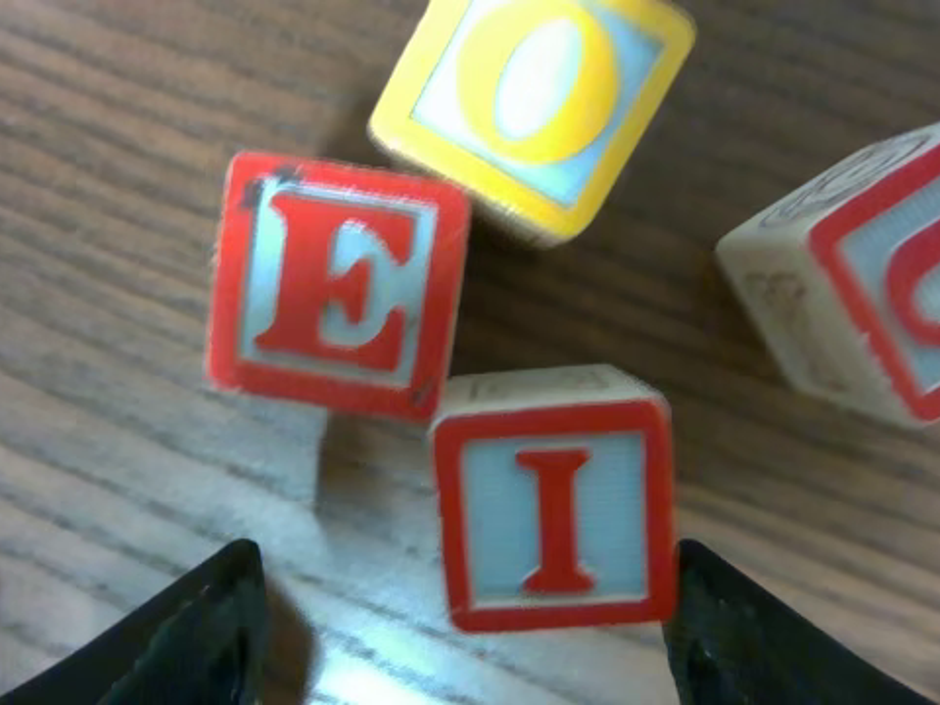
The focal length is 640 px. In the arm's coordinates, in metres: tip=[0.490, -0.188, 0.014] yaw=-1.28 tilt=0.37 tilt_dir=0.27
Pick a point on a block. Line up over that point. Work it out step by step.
Block: pixel (533, 79)
Going straight down, the gripper lands at: (450, 578)
Error right in the image: about 0.010 m
Error up in the image: about 0.068 m
Image right, in the arm's axes = (cos(yaw), sin(yaw)) = (cos(-1.28), sin(-1.28)) = (0.287, -0.958)
Image up, in the arm's axes = (-sin(yaw), cos(yaw)) = (0.958, 0.287)
Move = error right * image right + error up * image up = 0.010 * (0.287, -0.958) + 0.068 * (0.958, 0.287) = (0.068, 0.010) m
New position = tip + move = (0.490, -0.188) + (0.068, 0.010) = (0.558, -0.178) m
Length of the move = sqrt(0.068^2 + 0.010^2) = 0.069 m
Lined up before moving (within 0.02 m)? 0.069 >= 0.02, so no
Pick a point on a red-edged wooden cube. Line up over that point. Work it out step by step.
Red-edged wooden cube: pixel (341, 247)
Going straight down, the gripper lands at: (450, 578)
Error right in the image: about -0.014 m
Error up in the image: about 0.048 m
Image right, in the arm's axes = (cos(yaw), sin(yaw)) = (cos(-1.28), sin(-1.28)) = (0.287, -0.958)
Image up, in the arm's axes = (-sin(yaw), cos(yaw)) = (0.958, 0.287)
Move = error right * image right + error up * image up = -0.014 * (0.287, -0.958) + 0.048 * (0.958, 0.287) = (0.042, 0.027) m
New position = tip + move = (0.490, -0.188) + (0.042, 0.027) = (0.532, -0.161) m
Length of the move = sqrt(0.042^2 + 0.027^2) = 0.050 m
Lined up before moving (within 0.02 m)? 0.050 >= 0.02, so no
